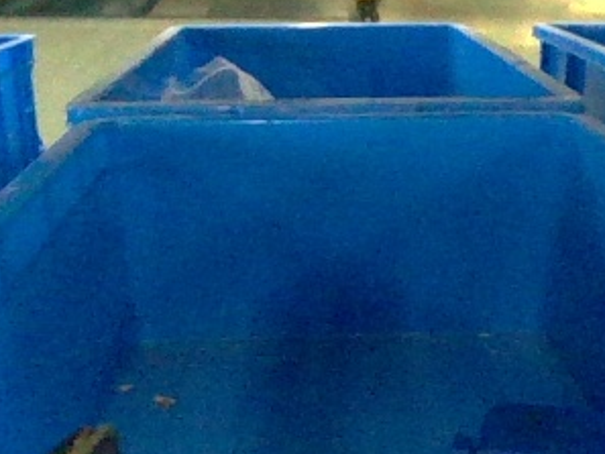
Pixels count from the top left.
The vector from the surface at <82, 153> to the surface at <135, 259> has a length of 9.9 cm.
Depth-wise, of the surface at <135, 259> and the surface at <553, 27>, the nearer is the surface at <135, 259>.
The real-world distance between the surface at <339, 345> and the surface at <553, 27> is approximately 55.9 cm.
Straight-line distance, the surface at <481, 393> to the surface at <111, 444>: 42.4 cm.
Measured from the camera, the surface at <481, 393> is 49.3 cm away.
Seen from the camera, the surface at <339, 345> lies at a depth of 55.2 cm.
